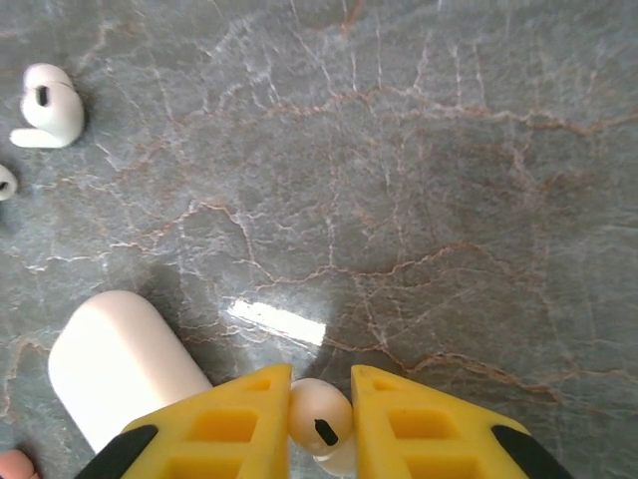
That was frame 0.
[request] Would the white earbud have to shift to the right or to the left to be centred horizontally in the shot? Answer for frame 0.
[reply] Right
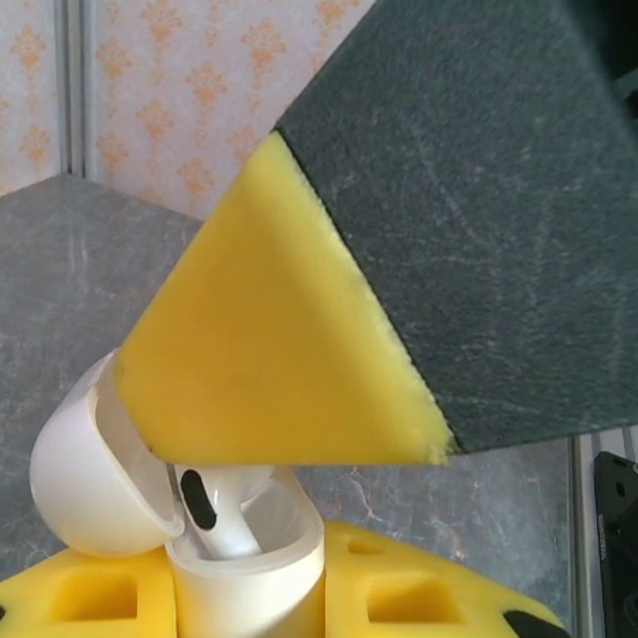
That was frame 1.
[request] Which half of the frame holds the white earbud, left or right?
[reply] Left
